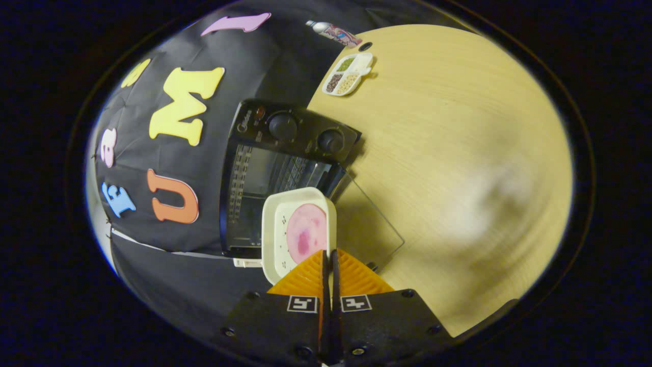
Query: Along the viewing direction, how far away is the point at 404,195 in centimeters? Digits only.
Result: 19.9
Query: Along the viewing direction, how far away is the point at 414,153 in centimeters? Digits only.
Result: 19.3
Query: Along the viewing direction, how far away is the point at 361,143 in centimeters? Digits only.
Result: 27.7
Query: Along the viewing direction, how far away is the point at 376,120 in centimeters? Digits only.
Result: 25.3
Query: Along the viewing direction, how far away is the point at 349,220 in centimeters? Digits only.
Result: 28.5
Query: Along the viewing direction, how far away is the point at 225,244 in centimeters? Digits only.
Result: 28.9
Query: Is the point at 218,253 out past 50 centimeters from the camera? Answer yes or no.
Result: Yes.
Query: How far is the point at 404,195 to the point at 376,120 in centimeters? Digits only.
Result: 15.3
